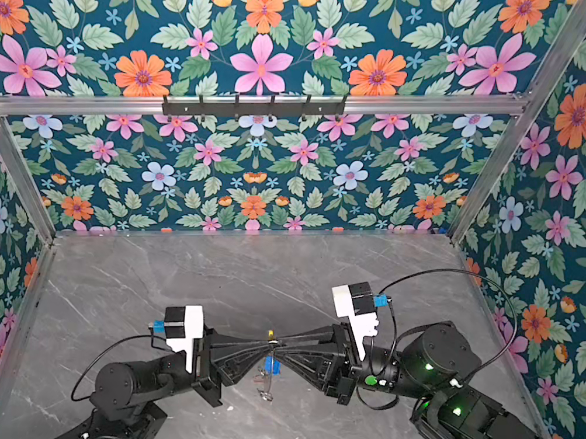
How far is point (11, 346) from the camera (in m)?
1.059
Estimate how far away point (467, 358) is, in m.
0.483
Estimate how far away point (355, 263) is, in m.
1.166
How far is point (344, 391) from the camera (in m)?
0.525
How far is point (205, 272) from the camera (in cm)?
114.1
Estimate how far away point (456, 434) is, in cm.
51.4
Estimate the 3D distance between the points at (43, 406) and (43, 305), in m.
0.278
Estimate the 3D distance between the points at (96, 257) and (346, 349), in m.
0.835
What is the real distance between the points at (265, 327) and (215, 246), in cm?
29.3
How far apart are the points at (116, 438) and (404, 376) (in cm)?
37.9
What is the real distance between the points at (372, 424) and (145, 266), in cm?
68.1
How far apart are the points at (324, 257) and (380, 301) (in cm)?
67.3
